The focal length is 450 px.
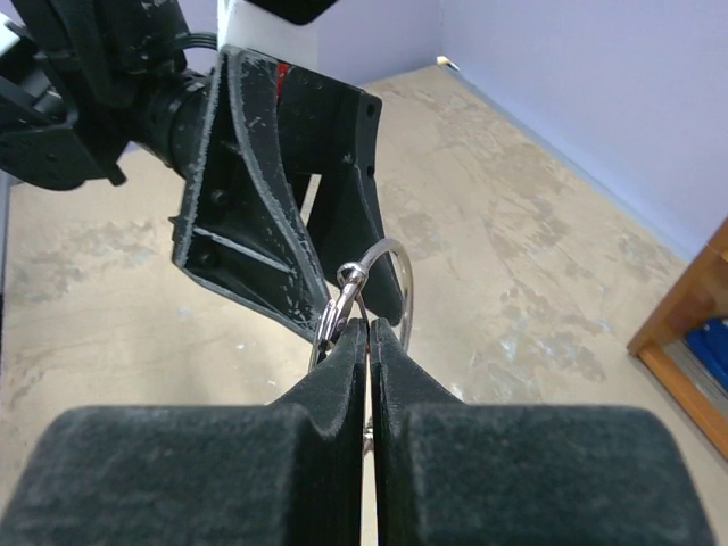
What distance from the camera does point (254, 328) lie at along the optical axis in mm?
462

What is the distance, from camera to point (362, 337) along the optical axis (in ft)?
0.401

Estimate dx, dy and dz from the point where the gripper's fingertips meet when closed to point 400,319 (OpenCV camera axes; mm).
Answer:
(16, 4, 77)

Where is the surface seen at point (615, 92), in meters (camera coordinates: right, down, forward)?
(0.299, -0.228, 0.540)

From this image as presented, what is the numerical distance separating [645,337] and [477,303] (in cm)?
15.5

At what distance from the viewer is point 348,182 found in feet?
0.762

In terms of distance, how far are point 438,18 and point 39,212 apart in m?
0.713

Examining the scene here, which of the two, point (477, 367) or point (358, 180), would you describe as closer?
point (358, 180)

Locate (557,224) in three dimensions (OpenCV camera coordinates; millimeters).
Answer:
(225, -65, 537)

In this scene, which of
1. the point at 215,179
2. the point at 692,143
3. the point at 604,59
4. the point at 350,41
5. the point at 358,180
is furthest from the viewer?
the point at 350,41

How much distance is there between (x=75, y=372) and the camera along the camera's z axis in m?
0.437

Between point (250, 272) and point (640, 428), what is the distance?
0.180m

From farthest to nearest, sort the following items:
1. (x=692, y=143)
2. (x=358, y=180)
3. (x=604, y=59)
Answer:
(x=604, y=59), (x=692, y=143), (x=358, y=180)

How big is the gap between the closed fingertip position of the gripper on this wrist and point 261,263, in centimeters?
6.6

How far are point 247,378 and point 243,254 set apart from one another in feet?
0.860

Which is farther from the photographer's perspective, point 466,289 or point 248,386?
point 466,289

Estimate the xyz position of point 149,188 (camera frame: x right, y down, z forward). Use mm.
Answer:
(-307, -125, 612)

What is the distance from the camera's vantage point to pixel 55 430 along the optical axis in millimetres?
34

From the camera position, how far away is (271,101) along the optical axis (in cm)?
18.1

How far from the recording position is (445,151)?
63.7 centimetres

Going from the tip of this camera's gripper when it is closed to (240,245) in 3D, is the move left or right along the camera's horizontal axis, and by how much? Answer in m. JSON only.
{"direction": "left", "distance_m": 0.056}

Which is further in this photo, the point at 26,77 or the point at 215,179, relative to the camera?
the point at 26,77

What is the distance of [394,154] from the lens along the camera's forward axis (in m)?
0.637

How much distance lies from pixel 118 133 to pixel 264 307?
0.517 ft

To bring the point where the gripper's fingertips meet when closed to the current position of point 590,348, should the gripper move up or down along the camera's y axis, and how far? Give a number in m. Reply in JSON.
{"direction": "down", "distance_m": 0.052}

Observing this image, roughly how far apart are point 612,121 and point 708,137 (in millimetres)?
119

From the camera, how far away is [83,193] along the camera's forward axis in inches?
24.07
